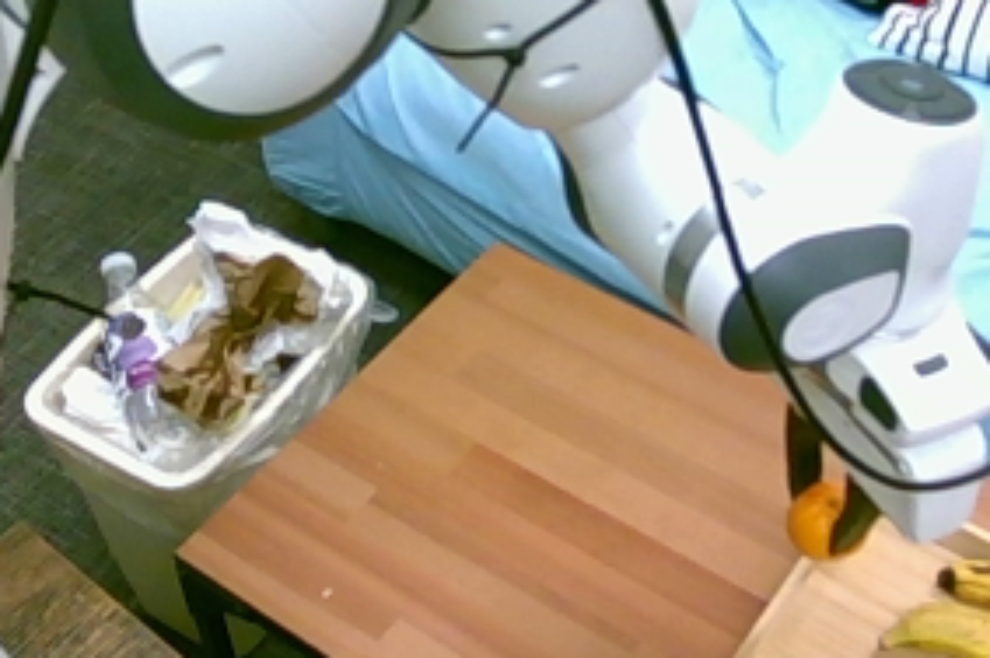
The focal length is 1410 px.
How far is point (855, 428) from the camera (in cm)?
84.3
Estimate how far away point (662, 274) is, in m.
0.733
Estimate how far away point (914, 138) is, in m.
0.691
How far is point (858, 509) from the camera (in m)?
0.897
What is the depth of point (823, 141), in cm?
70.4
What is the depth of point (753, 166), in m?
0.725
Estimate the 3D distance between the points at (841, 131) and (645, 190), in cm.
10.3
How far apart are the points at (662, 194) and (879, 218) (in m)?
0.109
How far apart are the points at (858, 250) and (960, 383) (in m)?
0.132
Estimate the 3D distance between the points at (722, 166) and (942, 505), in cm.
24.3
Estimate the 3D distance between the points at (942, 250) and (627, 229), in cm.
16.6
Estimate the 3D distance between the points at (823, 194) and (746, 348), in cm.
8.4
